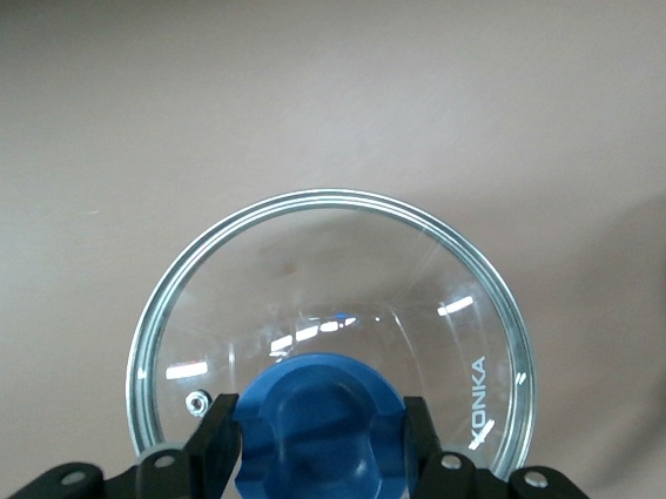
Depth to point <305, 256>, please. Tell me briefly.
0.335 m, roughly.
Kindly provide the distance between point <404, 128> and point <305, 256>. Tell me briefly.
Straight line: 0.128 m.
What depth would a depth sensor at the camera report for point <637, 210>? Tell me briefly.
0.351 m, roughly.
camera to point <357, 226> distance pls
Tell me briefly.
Somewhere near 0.335 m.
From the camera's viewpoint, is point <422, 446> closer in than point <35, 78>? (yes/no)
Yes.
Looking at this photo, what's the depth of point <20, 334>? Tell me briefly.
I'd estimate 0.409 m.
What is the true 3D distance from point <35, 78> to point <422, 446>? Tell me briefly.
0.415 m or so.
